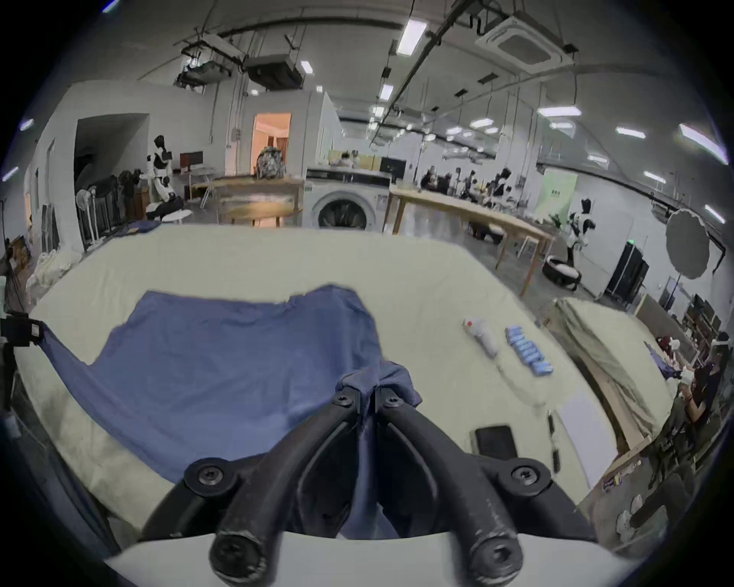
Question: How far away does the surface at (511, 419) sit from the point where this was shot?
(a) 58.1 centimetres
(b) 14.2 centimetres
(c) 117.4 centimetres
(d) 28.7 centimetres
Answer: d

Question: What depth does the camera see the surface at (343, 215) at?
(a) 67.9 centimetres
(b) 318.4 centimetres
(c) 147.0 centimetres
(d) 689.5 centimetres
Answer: c

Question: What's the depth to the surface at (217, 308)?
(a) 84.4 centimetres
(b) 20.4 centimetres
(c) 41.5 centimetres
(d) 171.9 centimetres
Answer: c

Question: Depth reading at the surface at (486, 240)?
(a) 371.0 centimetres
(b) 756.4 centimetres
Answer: a

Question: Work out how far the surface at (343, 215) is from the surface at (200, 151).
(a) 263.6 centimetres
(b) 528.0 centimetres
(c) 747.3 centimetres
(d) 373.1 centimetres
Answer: b

